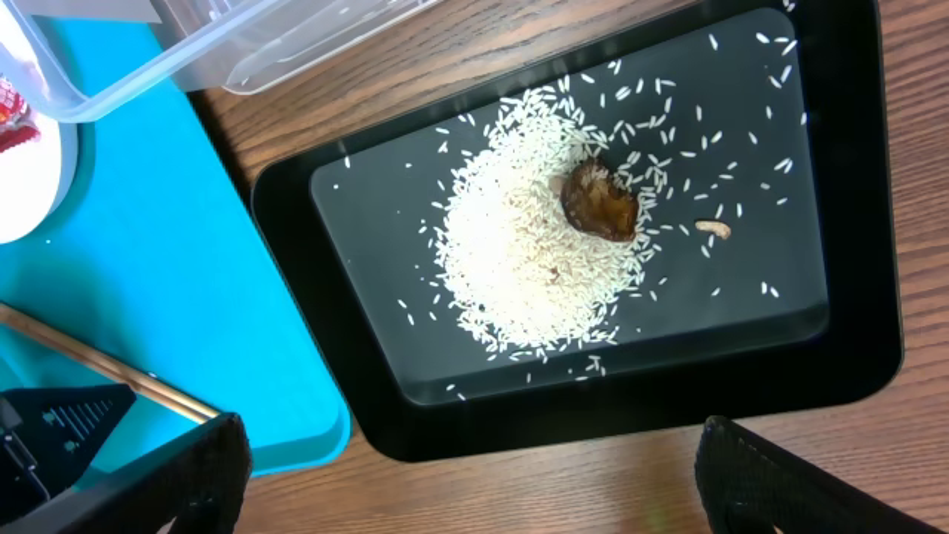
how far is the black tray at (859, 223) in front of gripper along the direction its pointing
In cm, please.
I'd say 13 centimetres.

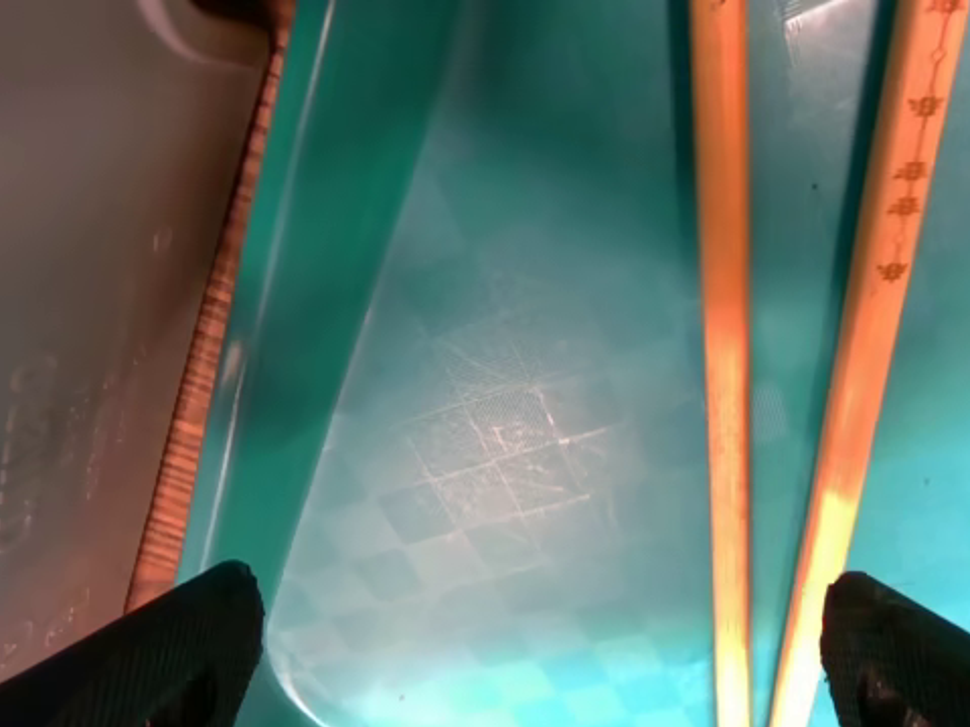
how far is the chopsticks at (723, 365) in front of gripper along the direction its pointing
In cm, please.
I'd say 2 centimetres.

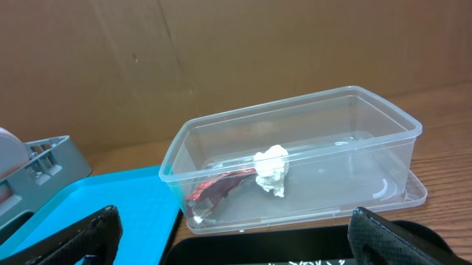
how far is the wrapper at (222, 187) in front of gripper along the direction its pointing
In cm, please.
I'd say 17 centimetres.

